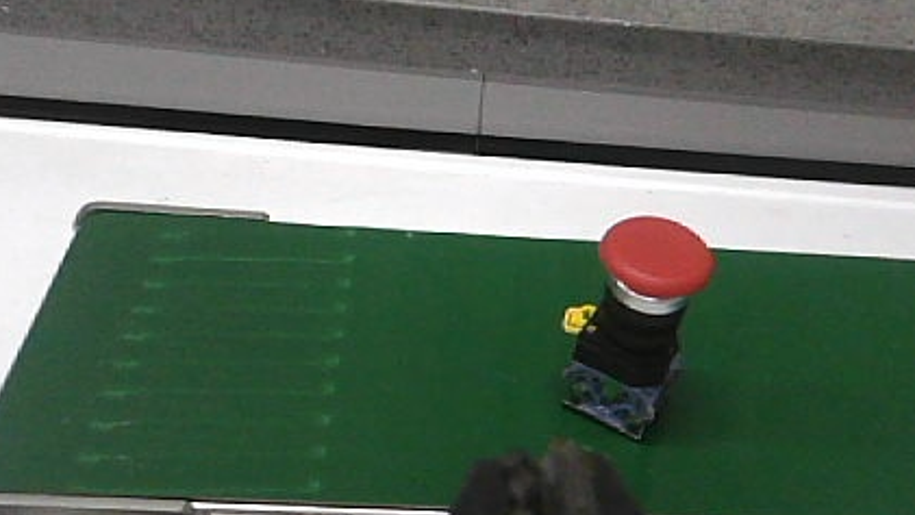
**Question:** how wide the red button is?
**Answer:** 37 millimeters or so.

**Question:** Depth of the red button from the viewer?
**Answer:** 344 millimeters or so.

